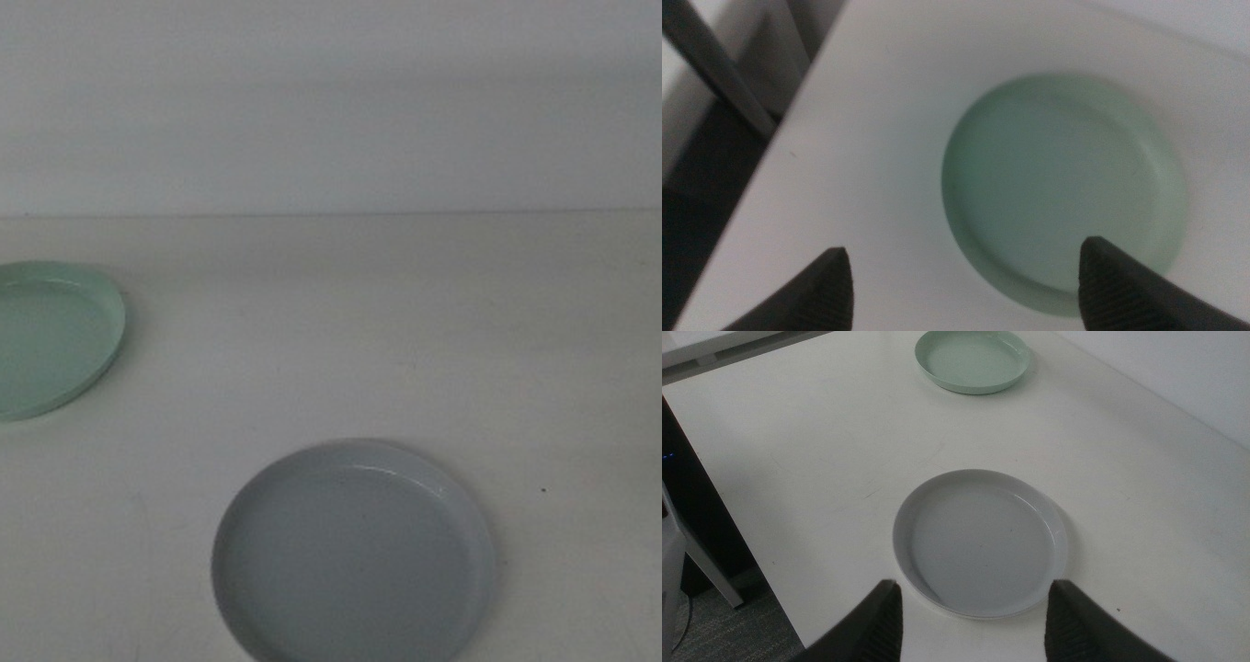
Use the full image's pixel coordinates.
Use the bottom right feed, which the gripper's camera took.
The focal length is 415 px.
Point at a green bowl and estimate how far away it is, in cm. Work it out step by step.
Position in the image: (973, 360)
Edges: (917, 363), (1030, 363)
Size in the image = 1030 − 917 = 113 px
Real size ≈ 17.4 cm
Depth = focal length × real size / size in the image = 415 × 17.4 / 113 = 63.9 cm
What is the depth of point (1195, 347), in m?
0.592
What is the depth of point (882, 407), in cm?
59.9
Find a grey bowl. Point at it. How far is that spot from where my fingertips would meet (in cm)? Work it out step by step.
Where the fingertips would meet: pixel (979, 606), depth ≈ 11.9 cm
Grey bowl: pixel (981, 541), depth ≈ 45.7 cm
Forward = object depth − fingertip depth = 45.7 − 11.9 = 33.8 cm
Right of the fingertips ≈ 2.2 cm
Down from the fingertips ≈ 2.0 cm
Total distance = √(forward² + right² + down²) = √(33.8² + 2.2² + 2.0²) = 33.9 cm
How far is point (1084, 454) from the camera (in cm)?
54.3
